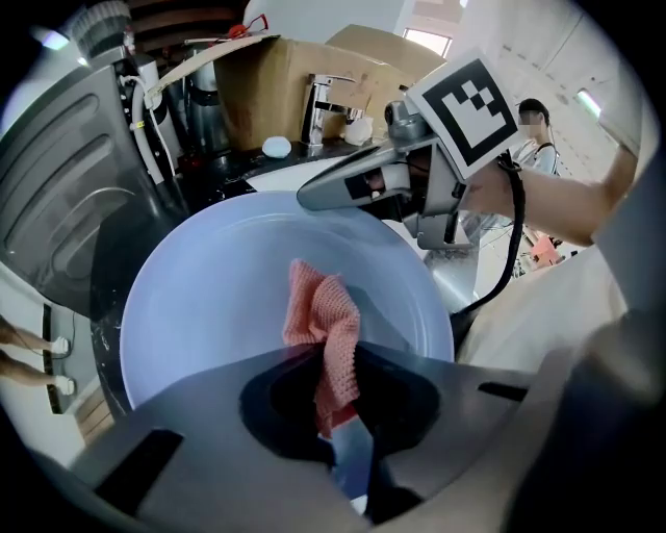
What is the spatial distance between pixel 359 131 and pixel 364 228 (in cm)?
41.7

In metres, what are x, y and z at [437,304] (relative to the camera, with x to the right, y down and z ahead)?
(0.091, 0.034, 0.123)

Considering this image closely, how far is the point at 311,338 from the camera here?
0.10 m

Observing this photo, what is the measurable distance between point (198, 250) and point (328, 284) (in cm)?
12.1

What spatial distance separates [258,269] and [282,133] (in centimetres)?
40.1

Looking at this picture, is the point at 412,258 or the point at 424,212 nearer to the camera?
the point at 424,212

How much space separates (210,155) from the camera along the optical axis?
812mm

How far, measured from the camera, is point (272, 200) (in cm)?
14.7

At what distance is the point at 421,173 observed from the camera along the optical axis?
10.1cm

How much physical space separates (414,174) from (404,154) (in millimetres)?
22

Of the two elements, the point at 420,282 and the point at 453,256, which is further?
the point at 453,256

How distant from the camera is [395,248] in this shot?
0.491 ft

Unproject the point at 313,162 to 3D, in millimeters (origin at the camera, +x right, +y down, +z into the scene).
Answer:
(-47, -233, 316)

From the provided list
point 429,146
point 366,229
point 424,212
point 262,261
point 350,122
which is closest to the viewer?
point 429,146

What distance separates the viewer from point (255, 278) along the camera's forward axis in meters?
0.13

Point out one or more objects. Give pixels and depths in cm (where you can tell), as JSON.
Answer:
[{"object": "plate", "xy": [207, 303]}, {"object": "pink knitted cloth", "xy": [325, 323], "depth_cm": 10.4}]

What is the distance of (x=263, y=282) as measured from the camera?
12.9 cm

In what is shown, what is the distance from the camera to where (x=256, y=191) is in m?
0.21
